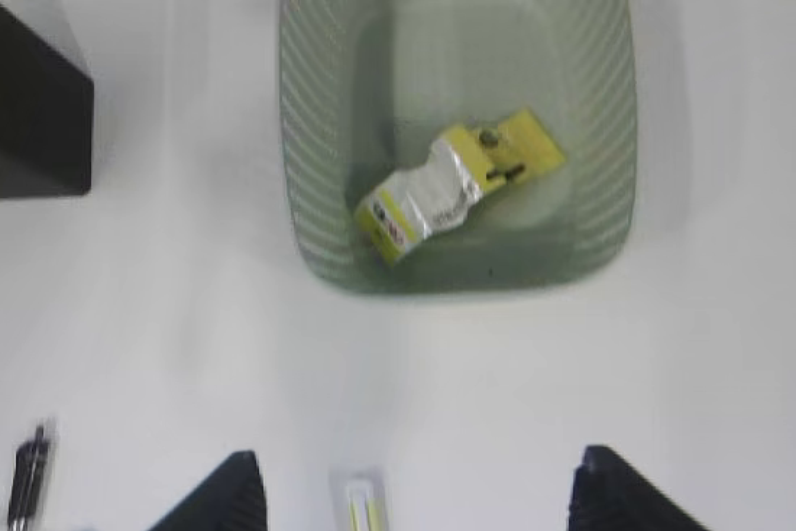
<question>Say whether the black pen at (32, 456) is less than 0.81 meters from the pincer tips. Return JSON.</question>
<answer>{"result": true}</answer>
